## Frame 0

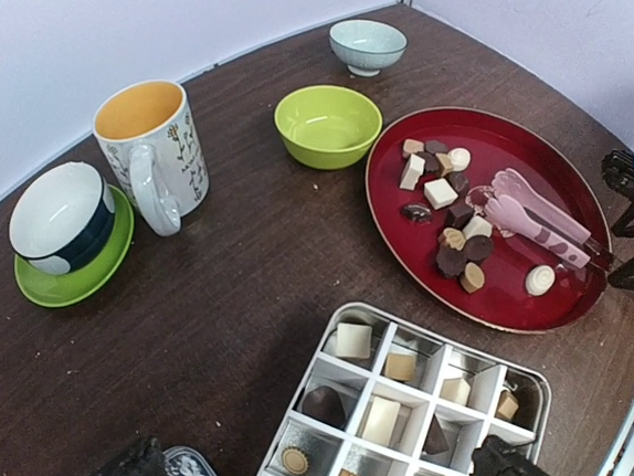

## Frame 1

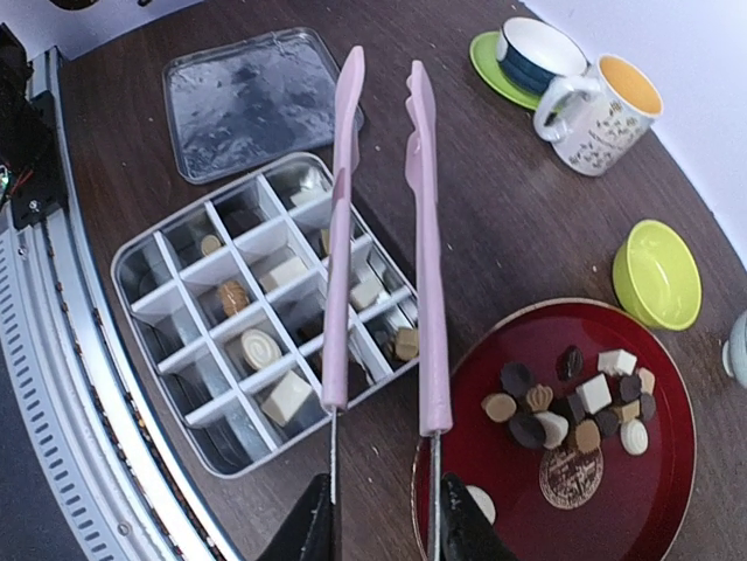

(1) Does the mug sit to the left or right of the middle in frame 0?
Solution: Left
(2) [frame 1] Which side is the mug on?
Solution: Right
